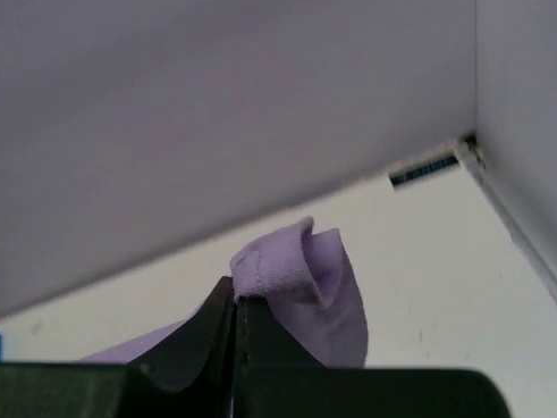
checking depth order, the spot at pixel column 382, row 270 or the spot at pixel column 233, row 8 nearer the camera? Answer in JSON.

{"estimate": "spot at pixel column 233, row 8"}

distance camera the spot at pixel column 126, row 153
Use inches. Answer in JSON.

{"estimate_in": 26.2}

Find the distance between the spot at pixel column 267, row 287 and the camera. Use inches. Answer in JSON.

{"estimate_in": 5.0}

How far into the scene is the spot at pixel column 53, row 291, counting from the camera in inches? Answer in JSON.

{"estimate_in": 33.6}

